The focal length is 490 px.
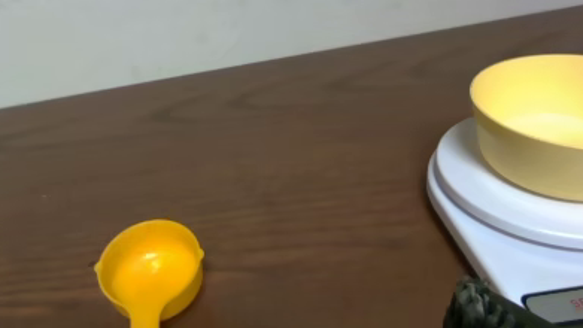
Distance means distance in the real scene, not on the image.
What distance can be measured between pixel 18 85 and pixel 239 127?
1.020ft

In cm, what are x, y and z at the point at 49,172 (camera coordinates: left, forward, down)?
(22.6, 42.6, 0.8)

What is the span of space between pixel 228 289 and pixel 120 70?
380mm

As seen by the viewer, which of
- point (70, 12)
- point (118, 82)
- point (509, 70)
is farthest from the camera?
point (118, 82)

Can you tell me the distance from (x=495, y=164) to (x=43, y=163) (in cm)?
38.2

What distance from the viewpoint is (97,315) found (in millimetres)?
293

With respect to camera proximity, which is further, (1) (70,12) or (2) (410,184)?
(1) (70,12)

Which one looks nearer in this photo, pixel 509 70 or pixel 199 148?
pixel 509 70

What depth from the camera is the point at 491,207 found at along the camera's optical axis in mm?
310

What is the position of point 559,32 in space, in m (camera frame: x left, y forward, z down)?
(-0.301, 0.589, -0.151)

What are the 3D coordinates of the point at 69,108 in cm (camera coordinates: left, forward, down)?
(25.8, 53.1, -6.5)

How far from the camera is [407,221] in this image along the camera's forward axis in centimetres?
34.7

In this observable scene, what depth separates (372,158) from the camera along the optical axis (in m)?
0.411

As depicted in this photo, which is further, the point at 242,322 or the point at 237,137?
the point at 237,137

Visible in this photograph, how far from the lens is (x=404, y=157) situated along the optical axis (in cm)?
40.8

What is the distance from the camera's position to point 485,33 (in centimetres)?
59.8

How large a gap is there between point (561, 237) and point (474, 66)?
0.282 meters

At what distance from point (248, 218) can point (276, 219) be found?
0.021 m

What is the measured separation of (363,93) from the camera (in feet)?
1.646

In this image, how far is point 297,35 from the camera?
0.610 meters

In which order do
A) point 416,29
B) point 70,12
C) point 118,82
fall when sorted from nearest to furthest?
point 70,12 < point 118,82 < point 416,29

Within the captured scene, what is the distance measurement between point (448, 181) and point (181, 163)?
8.60 inches

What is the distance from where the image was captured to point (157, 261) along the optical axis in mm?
312
